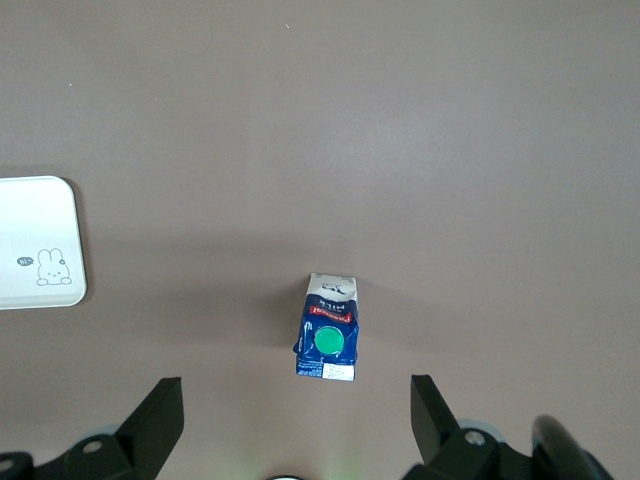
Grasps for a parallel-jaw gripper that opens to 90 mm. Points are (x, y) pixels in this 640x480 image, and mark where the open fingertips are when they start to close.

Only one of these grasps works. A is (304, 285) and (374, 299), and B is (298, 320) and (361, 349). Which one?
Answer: B

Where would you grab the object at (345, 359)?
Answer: [[293, 332], [362, 345]]

